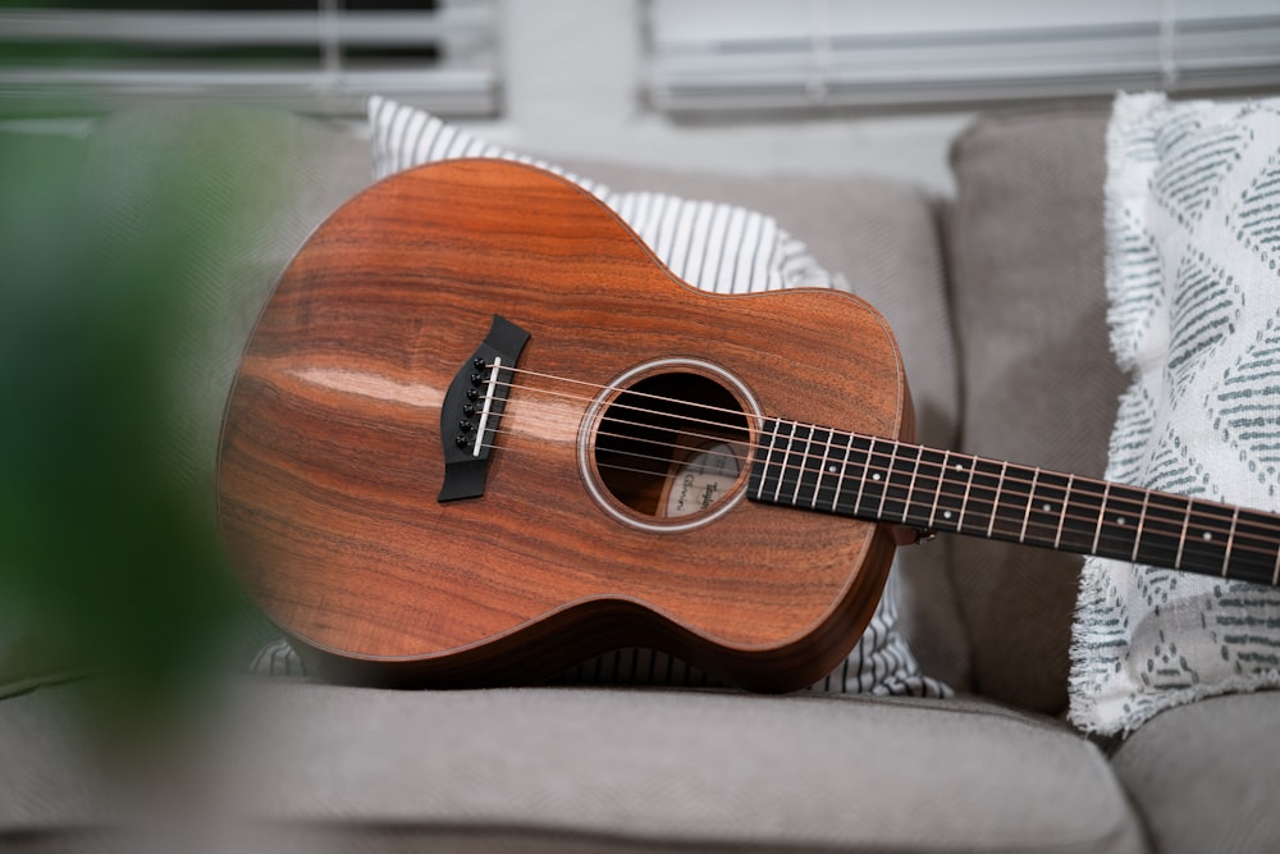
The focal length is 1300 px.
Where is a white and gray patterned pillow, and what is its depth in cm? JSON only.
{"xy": [700, 265], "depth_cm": 96.8}
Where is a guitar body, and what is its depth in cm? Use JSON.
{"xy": [547, 447], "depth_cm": 82.1}
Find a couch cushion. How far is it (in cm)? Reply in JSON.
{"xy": [1031, 370], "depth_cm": 103.2}
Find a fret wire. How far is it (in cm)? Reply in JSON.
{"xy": [785, 459], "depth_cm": 77.6}
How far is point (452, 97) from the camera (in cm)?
127.6
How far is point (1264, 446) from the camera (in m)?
0.791
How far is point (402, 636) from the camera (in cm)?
79.0
